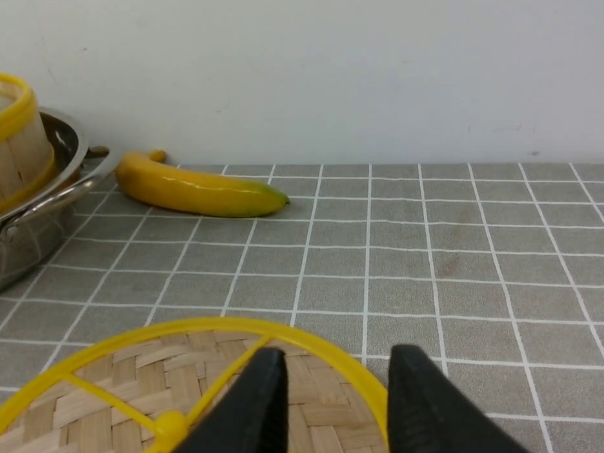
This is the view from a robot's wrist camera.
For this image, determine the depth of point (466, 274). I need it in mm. 410 millimeters
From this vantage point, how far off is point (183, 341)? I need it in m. 0.346 meters
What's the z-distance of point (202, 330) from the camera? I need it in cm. 35.7 centimeters
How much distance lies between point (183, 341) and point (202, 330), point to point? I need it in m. 0.015 meters
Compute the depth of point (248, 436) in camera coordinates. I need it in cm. 8.1 centimeters
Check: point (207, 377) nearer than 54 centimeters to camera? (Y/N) Y
